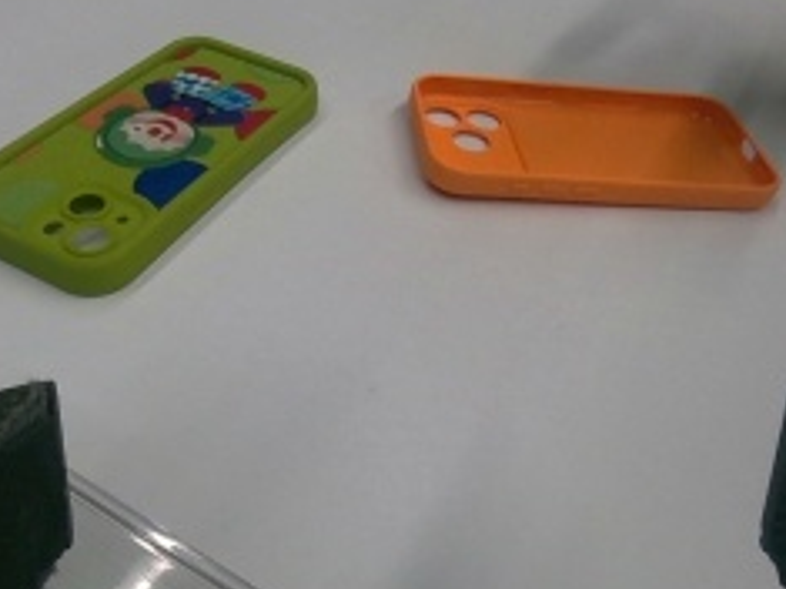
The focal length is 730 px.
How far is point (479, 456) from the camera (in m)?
0.215
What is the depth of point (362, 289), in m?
0.255
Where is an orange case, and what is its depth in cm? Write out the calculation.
Pixel: (520, 138)
Opposite edges: (413, 132), (763, 156)
Apparent size = sqrt((763 - 413)^2 + (156 - 132)^2) = 351 px
True size ≈ 15.7 cm
Depth = focal length * true size / apparent size = 730 * 15.7 / 351 = 32.7 cm
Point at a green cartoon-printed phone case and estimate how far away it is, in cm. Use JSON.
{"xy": [88, 195], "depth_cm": 25.8}
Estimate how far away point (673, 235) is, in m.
0.291
